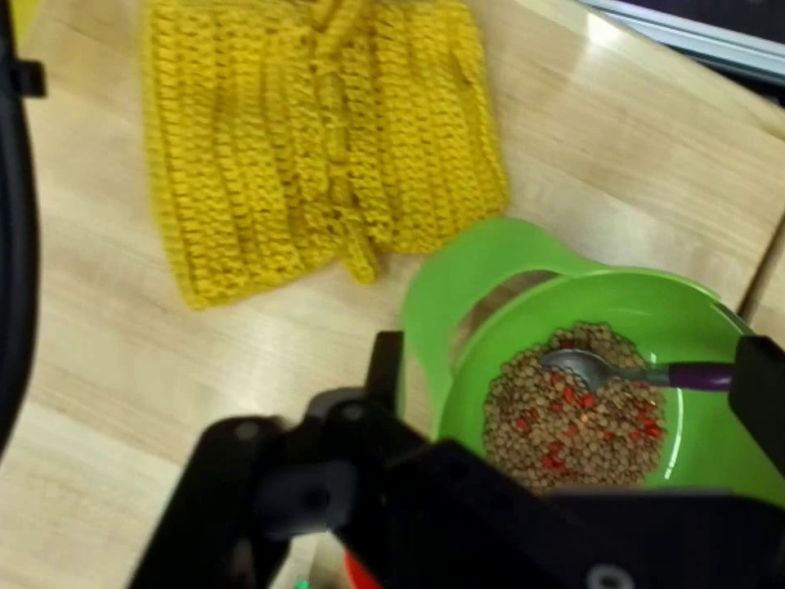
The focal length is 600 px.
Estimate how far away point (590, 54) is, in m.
0.364
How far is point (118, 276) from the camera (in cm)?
35.0
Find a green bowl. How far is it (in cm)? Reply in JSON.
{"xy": [659, 309], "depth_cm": 33.7}
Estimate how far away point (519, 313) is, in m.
0.333
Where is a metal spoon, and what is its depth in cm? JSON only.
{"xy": [680, 375], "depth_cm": 31.4}
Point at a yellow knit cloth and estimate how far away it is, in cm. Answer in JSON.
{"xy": [320, 136], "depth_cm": 32.1}
